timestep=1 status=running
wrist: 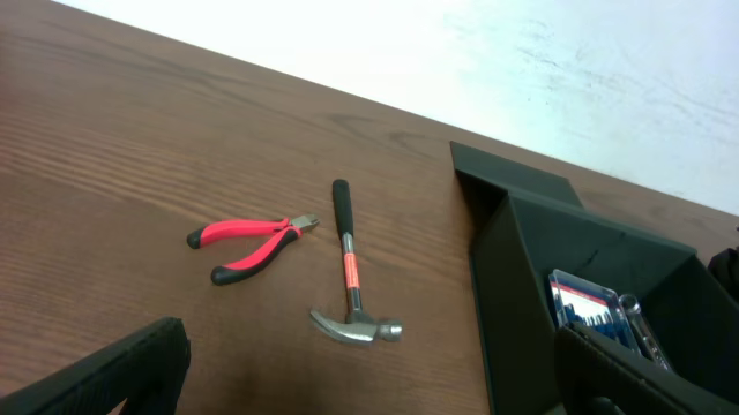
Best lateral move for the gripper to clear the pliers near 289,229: right.
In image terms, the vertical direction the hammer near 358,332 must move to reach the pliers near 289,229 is up.
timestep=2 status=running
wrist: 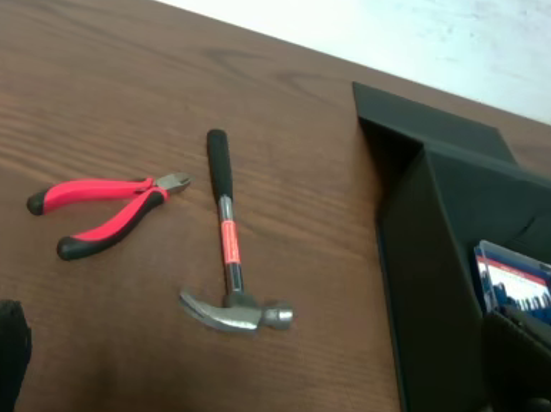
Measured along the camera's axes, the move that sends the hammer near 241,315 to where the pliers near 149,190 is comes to 0.065 m left, 0.069 m up and 0.051 m forward.
